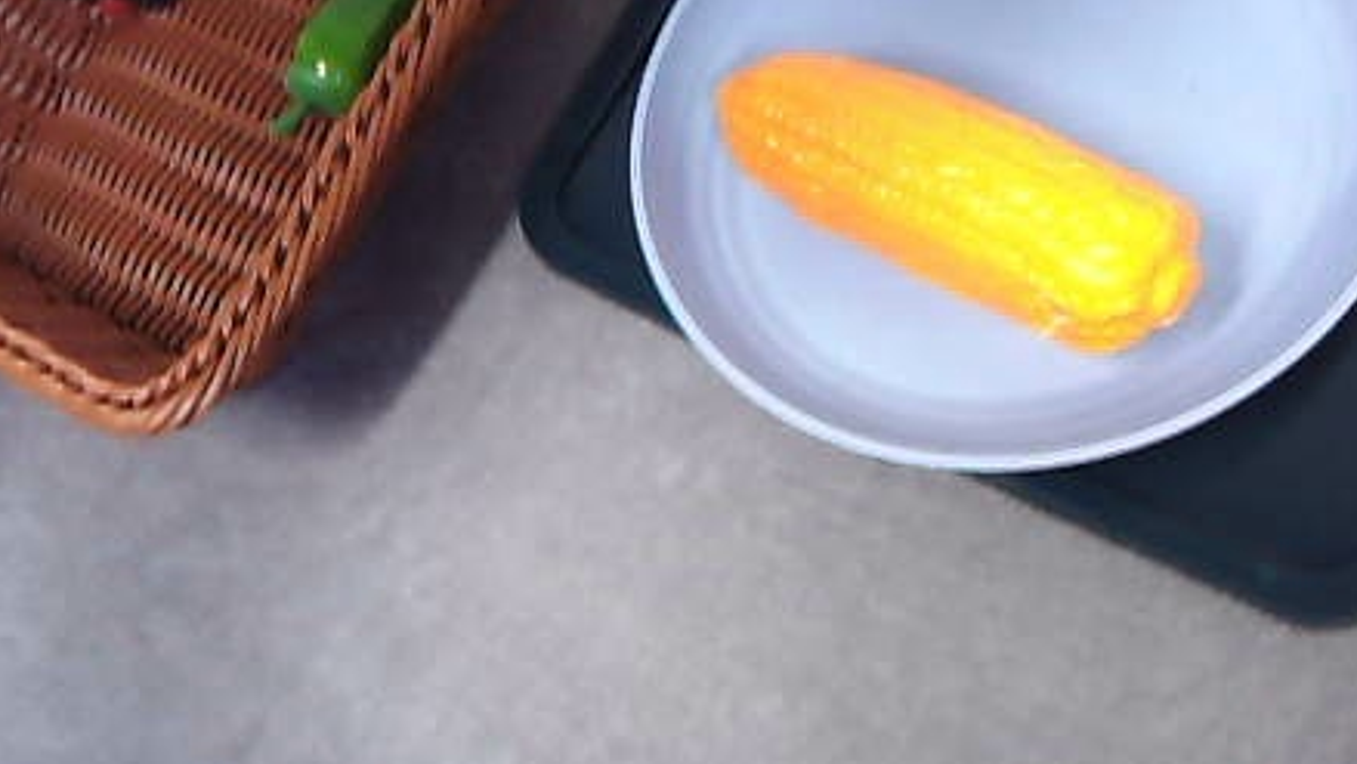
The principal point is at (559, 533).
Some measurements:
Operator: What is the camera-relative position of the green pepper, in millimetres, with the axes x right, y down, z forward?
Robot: (-64, -147, 417)
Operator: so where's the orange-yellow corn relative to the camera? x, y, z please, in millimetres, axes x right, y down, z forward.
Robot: (100, -85, 346)
